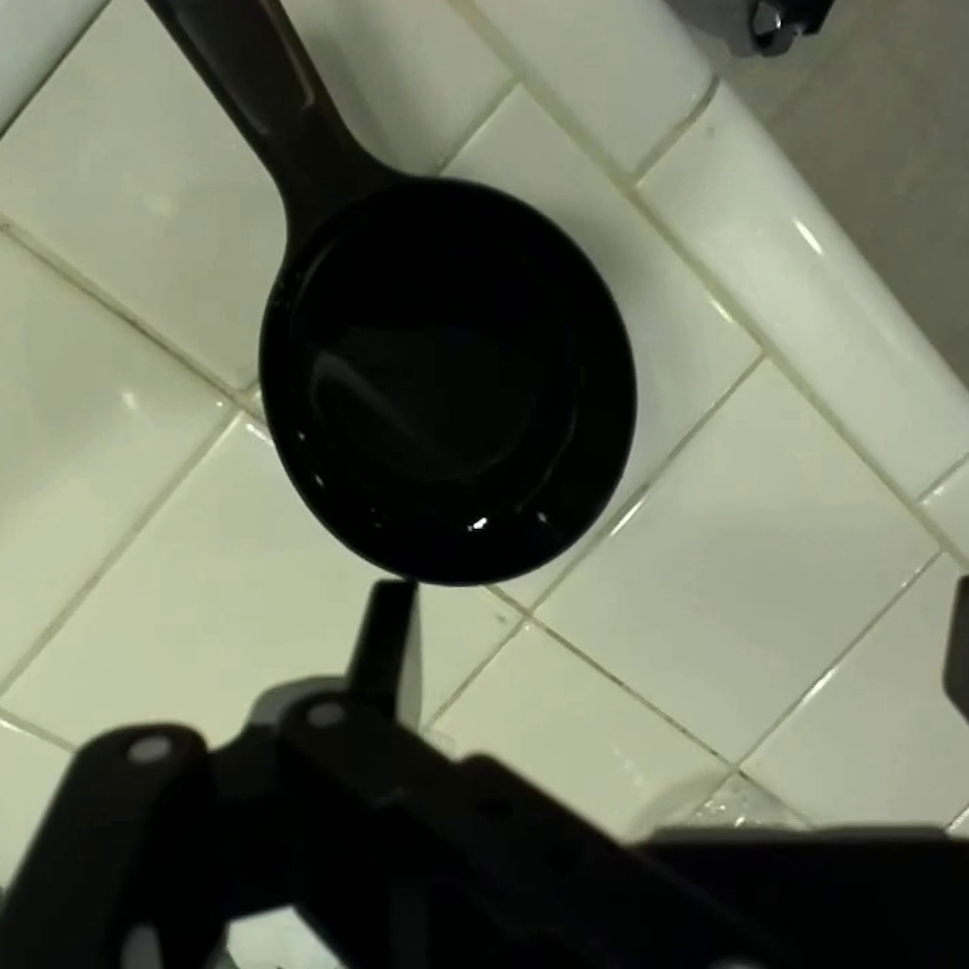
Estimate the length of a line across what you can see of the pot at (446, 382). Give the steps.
True span ~ 6.8 cm
Edge pixels: (266, 307), (556, 225)
Span in the image = sqrt((556 - 266)**2 + (307 - 225)**2) = 301 px
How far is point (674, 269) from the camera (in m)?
0.29
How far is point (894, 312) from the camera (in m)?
0.32
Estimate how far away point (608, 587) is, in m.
0.32
